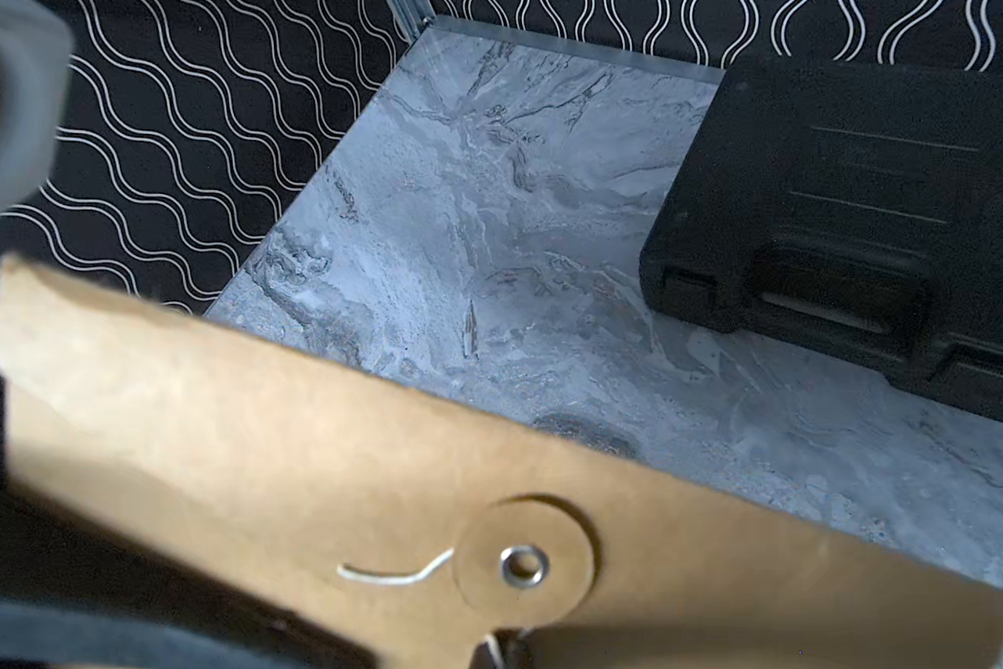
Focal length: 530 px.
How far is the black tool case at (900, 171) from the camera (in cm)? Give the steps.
Real size ≈ 18.7 cm
Endpoints: (853, 362), (926, 69)
Apparent size = sqrt((926 - 853)^2 + (362 - 69)^2) = 302 px
Depth = focal length * real size / apparent size = 530 * 18.7 / 302 = 32.8 cm
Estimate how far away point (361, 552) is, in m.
0.088
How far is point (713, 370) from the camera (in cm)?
37.5
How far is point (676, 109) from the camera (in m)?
0.474
